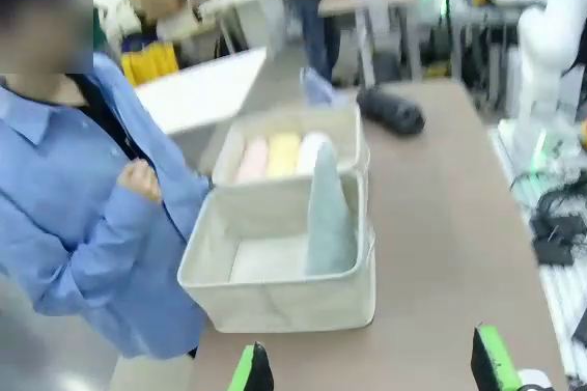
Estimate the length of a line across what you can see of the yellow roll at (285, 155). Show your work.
Physical size ≈ 6.4 cm
Edge pixels: (268, 154), (297, 156)
Apparent size = sqrt((297 - 268)^2 + (156 - 154)^2) = 29 px
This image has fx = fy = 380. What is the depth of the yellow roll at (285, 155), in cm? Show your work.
Depth = focal length * physical size / apparent size = 380 * 6.4 / 29 = 83.9 cm
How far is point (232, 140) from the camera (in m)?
0.782
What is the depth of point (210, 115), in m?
1.241
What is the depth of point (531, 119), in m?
0.876
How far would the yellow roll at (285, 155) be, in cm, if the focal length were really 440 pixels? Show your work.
Depth = focal length * physical size / apparent size = 440 * 6.4 / 29 = 97.1 cm
